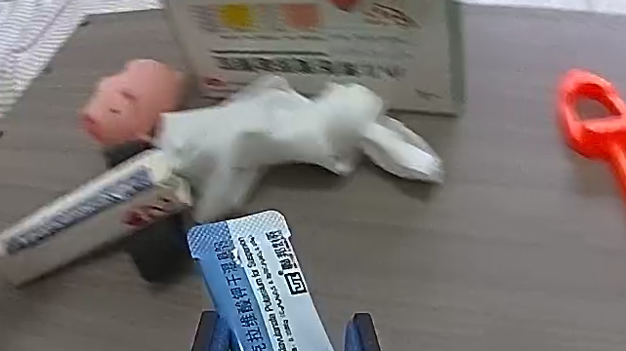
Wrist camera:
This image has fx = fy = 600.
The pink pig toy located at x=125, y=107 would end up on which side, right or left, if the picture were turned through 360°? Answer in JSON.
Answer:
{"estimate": "left"}
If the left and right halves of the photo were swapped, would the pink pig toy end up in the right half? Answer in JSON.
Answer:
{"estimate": "yes"}
